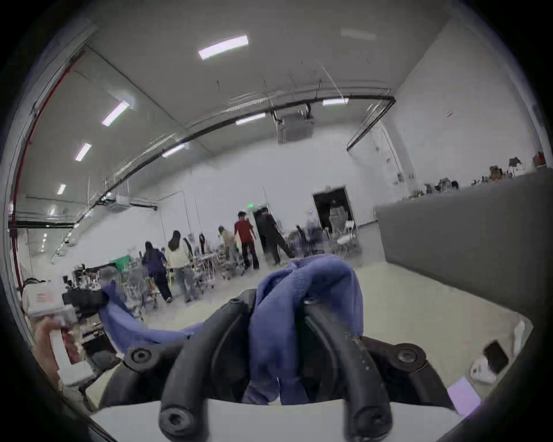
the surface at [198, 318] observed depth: 1129mm
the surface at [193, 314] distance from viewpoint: 1231mm
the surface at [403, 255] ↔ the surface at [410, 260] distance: 104mm
